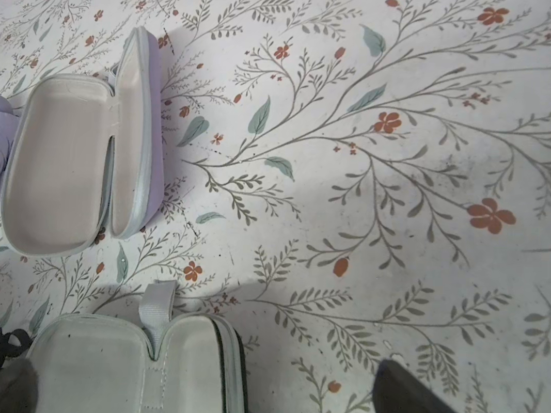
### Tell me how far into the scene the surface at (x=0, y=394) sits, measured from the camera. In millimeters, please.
72 millimeters

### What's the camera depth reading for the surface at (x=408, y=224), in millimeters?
224 millimeters

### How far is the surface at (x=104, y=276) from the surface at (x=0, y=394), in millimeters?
217 millimeters

